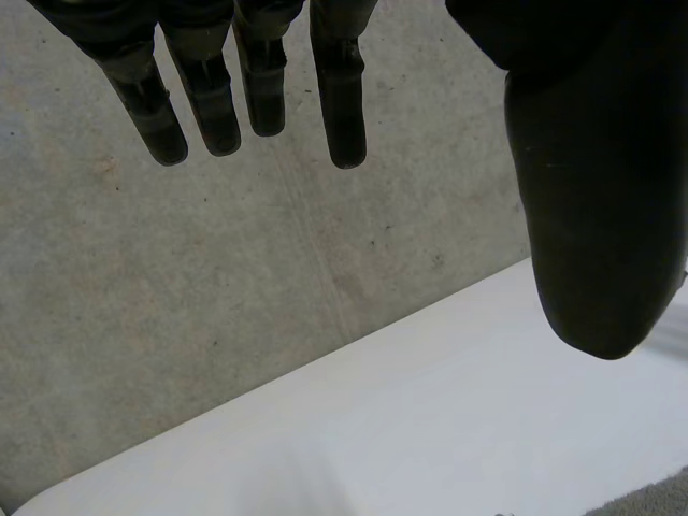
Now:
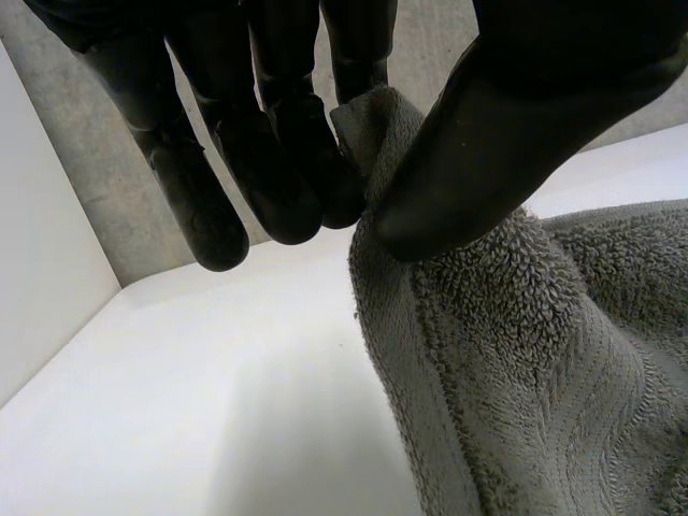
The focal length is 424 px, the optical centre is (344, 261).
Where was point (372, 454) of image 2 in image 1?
out of view
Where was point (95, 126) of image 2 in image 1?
out of view
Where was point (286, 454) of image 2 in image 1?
out of view
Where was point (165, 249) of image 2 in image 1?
[58, 459]
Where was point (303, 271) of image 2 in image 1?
[208, 482]
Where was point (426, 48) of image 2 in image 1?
[302, 234]
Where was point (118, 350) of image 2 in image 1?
out of view
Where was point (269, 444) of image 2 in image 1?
out of view
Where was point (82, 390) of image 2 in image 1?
out of view
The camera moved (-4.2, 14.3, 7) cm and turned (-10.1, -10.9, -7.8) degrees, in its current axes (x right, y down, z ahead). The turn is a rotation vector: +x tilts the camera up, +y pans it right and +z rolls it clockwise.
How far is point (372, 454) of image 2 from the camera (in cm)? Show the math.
In image 1: out of view, so can't triangulate
Depth by eye ≈ 21.5 cm
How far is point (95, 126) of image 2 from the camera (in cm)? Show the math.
In image 1: out of view, so can't triangulate
Depth by eye ≈ 59.9 cm
